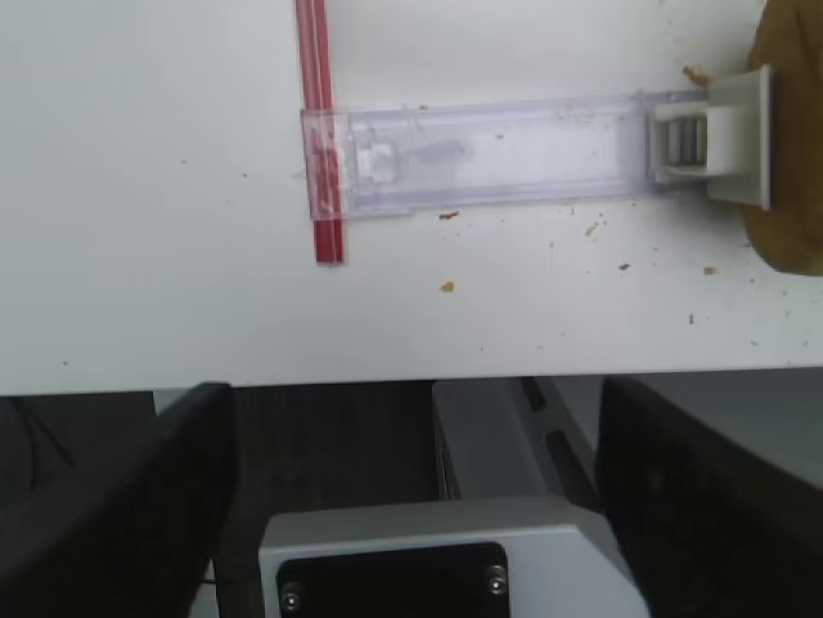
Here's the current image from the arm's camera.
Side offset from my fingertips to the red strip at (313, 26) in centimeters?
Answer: 3.4cm left
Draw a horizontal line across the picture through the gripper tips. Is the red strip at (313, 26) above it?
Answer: yes
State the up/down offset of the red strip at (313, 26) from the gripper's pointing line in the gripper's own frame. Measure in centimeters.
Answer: 7.2cm up
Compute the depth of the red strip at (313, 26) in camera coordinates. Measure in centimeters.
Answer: approximately 22.0cm
